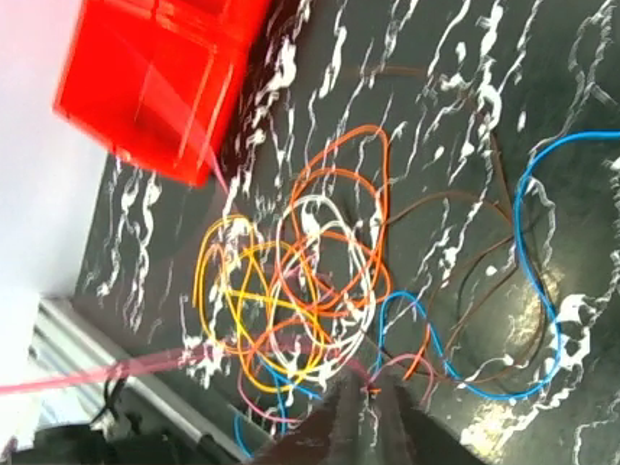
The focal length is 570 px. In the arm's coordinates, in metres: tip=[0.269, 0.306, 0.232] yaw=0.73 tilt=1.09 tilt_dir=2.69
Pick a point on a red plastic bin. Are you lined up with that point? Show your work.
Red plastic bin: at (172, 18)
Spot straight below the gripper: (597, 360)
Error right in the picture: about -0.284 m
Error up in the picture: about 0.269 m
Picture right, in the arm's axes = (cos(yaw), sin(yaw)) = (cos(0.73), sin(0.73)) = (0.745, 0.667)
Picture up, in the arm's axes = (-sin(yaw), cos(yaw)) = (-0.667, 0.745)
Move = error right * picture right + error up * picture up = -0.284 * (0.745, 0.667) + 0.269 * (-0.667, 0.745) = (-0.391, 0.011) m
Target = tip + move = (0.269, 0.306) + (-0.391, 0.011) = (-0.122, 0.317) m
Distance to move = sqrt((-0.391)^2 + 0.011^2) = 0.391 m
Lined up (within 0.02 m)? 0.391 >= 0.02, so no
